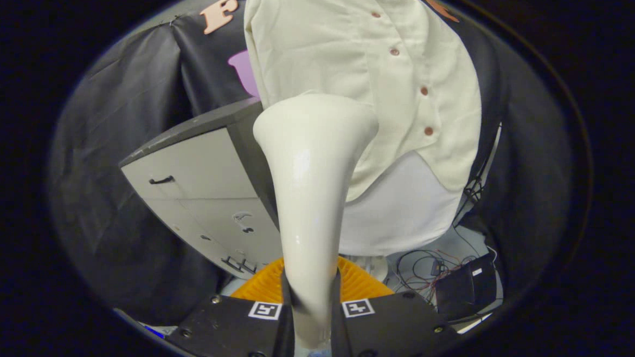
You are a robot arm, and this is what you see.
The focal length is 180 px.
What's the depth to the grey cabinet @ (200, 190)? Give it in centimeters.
Approx. 29.9 cm

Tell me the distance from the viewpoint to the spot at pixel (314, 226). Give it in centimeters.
Approx. 9.4 cm

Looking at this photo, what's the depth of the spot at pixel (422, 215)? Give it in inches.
Approx. 13.1 in

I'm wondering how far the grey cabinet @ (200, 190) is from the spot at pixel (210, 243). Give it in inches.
Approx. 13.8 in

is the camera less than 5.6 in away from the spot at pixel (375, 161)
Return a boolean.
False

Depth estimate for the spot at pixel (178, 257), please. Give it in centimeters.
Approx. 62.1 cm

